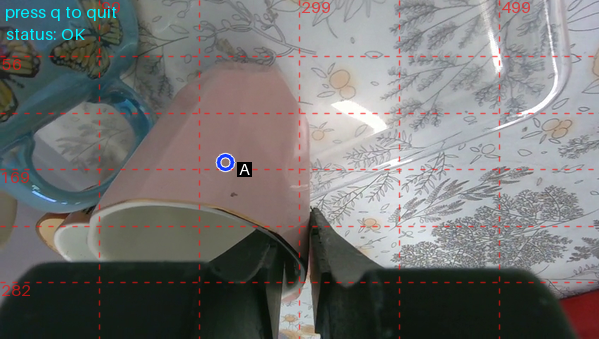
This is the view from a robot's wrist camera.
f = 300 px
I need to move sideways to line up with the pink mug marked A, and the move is 0.024 metres to the left.
